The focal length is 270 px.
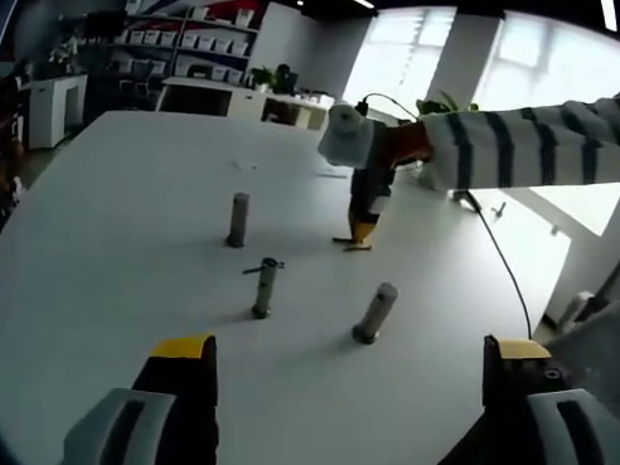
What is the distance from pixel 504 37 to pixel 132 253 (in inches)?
131.17

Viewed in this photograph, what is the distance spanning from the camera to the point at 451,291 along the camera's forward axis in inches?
14.03

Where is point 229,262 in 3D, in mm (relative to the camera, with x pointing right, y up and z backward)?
(-93, -35, -298)

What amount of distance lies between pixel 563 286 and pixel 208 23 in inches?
246.73

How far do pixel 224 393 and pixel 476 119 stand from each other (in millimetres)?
378

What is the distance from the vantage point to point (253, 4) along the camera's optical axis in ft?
11.990

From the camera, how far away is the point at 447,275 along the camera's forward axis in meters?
0.397

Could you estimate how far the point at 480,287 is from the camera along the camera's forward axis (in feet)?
1.259

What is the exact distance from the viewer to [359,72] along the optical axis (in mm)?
3694

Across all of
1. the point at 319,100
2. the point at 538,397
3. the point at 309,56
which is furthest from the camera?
the point at 309,56

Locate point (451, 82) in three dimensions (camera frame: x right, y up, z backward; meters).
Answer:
(1.508, 1.655, -2.278)

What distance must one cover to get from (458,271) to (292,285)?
1.000 feet

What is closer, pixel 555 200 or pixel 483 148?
pixel 483 148

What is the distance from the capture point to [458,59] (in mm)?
2151

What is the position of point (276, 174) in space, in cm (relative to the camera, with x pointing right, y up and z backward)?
(-7.5, 12.6, -57.4)

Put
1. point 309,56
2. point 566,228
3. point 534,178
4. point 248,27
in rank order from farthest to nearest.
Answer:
point 309,56
point 248,27
point 566,228
point 534,178

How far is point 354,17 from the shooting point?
12.106 ft

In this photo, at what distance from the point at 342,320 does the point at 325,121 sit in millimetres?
3205

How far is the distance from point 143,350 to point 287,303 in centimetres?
15.4

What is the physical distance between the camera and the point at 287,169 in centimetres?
62.8

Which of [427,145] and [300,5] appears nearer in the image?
[427,145]

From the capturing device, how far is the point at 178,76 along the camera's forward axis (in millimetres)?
3856
